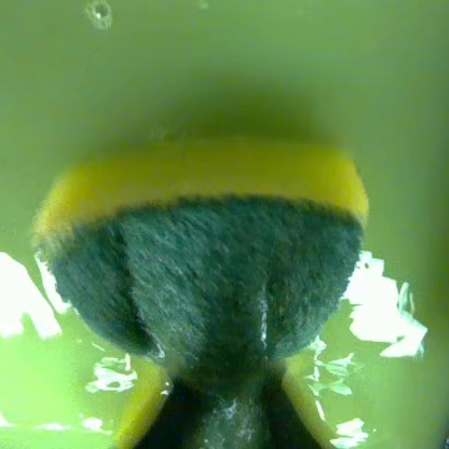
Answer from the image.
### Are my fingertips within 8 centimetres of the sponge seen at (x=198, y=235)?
Yes

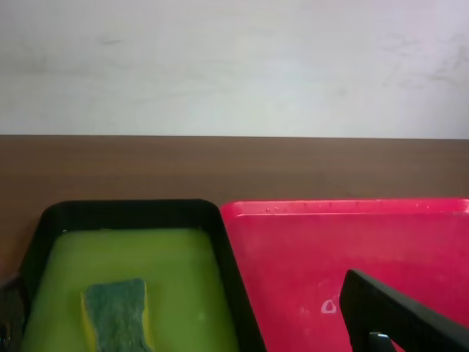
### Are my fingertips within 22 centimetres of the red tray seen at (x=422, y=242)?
No

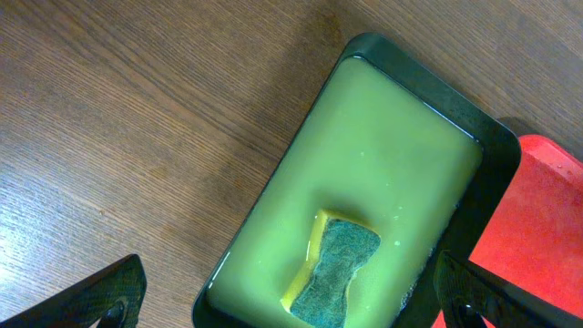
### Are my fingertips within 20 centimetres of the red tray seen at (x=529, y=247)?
No

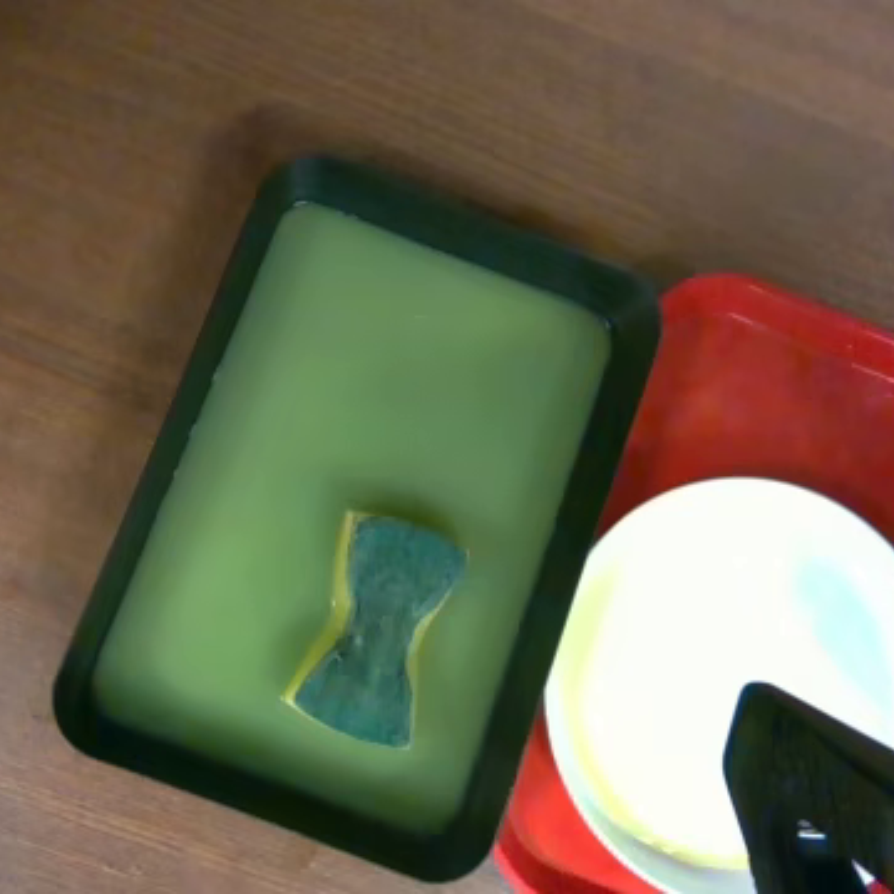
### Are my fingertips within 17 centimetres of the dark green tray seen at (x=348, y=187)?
No

